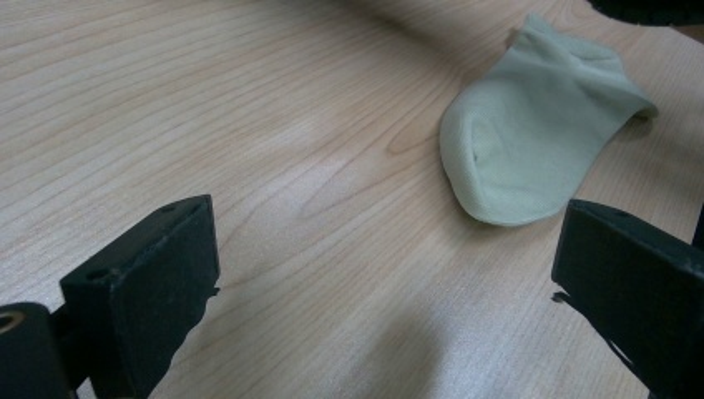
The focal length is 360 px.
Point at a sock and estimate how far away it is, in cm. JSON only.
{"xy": [528, 125], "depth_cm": 18.3}
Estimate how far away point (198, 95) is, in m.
0.144
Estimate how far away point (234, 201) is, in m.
0.123
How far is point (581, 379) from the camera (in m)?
0.118
